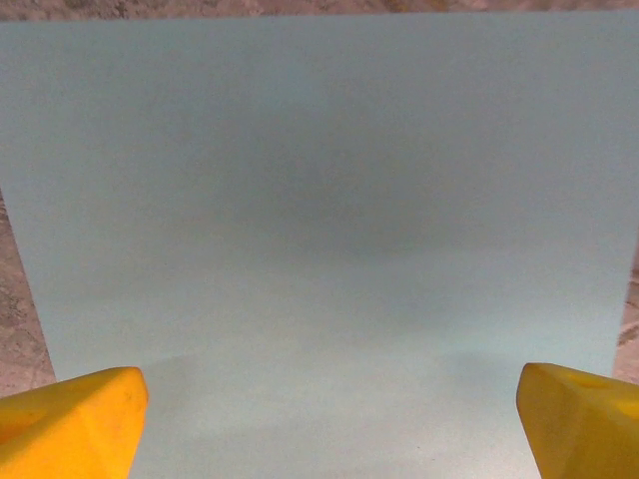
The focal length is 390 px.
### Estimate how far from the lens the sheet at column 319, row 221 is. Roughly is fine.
Its depth is about 12 cm.

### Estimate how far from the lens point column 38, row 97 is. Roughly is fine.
Its depth is about 10 cm.

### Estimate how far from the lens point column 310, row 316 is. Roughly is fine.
Its depth is about 13 cm.

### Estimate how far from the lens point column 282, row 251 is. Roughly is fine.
Its depth is about 12 cm.

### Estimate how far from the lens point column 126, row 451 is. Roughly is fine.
Its depth is about 9 cm.

